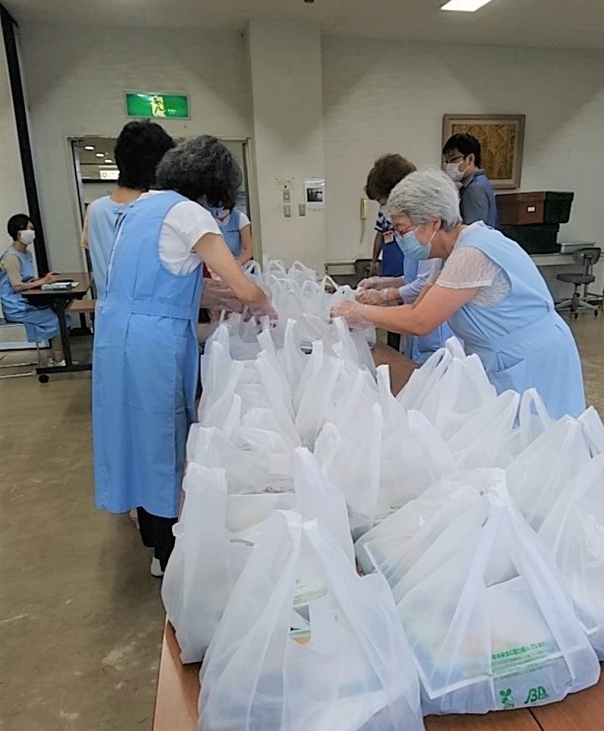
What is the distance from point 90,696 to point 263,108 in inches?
194

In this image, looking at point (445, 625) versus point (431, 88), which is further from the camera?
point (431, 88)

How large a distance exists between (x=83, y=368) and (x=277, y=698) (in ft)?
14.8

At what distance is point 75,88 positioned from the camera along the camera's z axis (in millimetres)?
5203

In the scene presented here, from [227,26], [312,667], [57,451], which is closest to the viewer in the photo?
[312,667]

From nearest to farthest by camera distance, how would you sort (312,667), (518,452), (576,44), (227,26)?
(312,667)
(518,452)
(227,26)
(576,44)

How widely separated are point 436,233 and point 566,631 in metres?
1.18

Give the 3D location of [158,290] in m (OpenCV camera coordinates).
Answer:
(-0.41, -0.21, 1.57)

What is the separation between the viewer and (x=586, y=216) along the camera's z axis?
6.84 m

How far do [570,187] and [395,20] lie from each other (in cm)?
306

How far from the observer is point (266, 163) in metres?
5.32

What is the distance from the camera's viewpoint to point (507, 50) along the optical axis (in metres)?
6.05

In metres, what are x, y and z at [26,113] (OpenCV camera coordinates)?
(-2.55, -2.34, 5.11)

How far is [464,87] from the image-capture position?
603cm

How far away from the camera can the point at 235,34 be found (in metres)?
5.30

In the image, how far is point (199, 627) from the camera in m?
0.74

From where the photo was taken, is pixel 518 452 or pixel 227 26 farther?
pixel 227 26

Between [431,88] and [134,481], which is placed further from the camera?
[431,88]

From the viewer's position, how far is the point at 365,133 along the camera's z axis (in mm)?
5875

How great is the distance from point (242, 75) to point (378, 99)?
1.44 metres

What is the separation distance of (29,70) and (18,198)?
1218mm

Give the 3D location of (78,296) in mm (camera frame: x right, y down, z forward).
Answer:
(-1744, -536, 4305)

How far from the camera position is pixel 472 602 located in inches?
24.6
